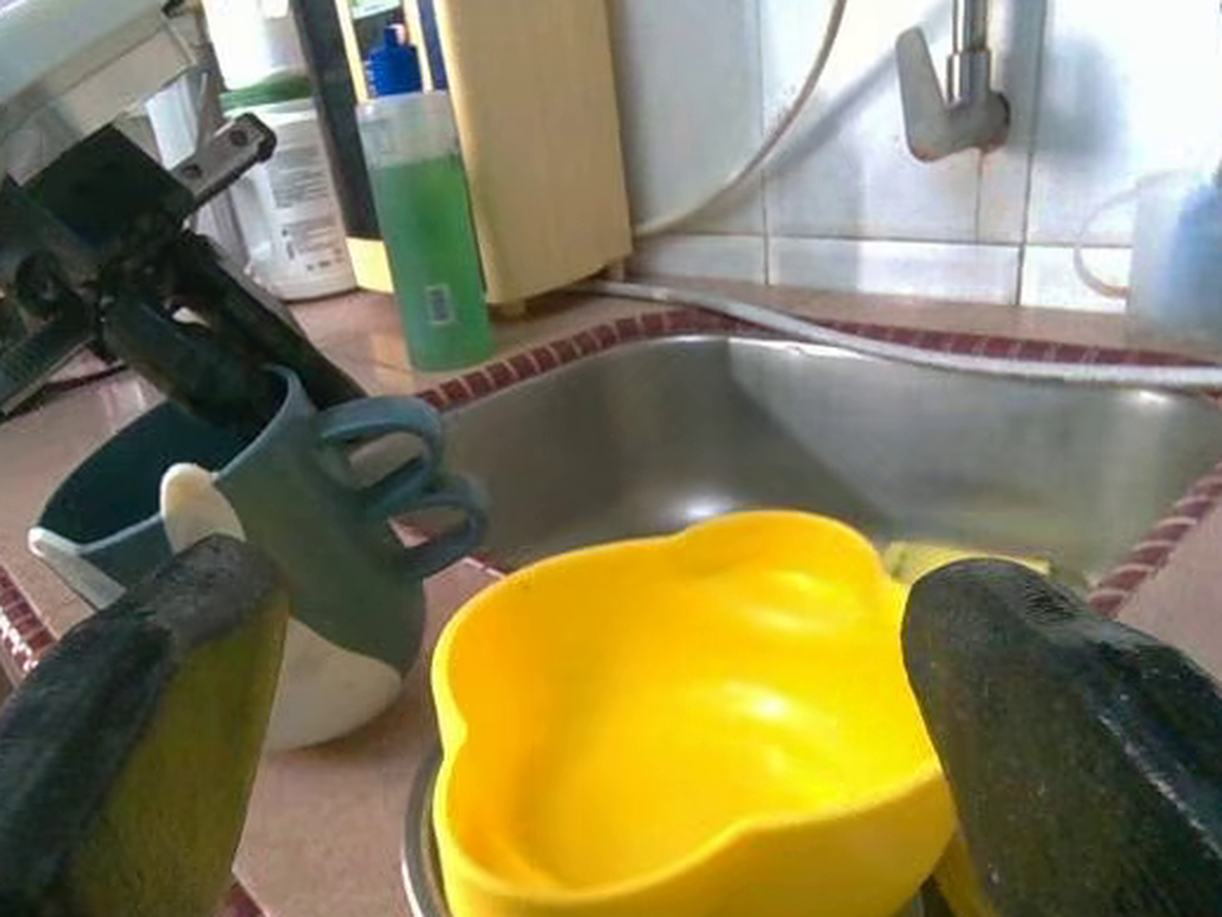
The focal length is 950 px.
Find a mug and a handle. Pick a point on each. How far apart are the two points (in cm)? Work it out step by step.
Mug: pixel (173, 480), depth ≈ 21.8 cm
Handle: pixel (353, 421), depth ≈ 25.1 cm
Gap in the image plane ≈ 3.9 cm
Depth gap = 25.1 - 21.8 = 3.3 cm
Distance = √(gap in the image plane² + depth gap²) = √(3.9² + 3.3²) = 5.1 cm
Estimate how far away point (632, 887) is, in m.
0.135
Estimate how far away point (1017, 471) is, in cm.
53.6
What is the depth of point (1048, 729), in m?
0.073
